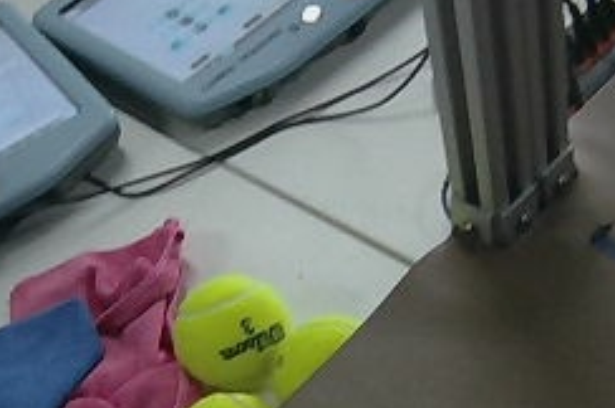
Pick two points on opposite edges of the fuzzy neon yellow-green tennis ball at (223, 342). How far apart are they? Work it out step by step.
Actual span: about 6.5 cm
Opposite edges: (208, 383), (249, 278)
Apparent span = sqrt((249 - 208)^2 + (383 - 278)^2) = 113 px
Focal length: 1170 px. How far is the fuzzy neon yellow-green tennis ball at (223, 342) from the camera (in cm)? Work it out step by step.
Distance from the camera = focal length * actual span / apparent span = 1170 * 6.5 / 113 = 67.3 cm
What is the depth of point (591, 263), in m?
0.57
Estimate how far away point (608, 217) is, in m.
0.59
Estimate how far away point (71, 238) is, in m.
0.80
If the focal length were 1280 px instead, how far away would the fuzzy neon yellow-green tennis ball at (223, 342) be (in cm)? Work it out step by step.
Distance from the camera = focal length * actual span / apparent span = 1280 * 6.5 / 113 = 73.6 cm
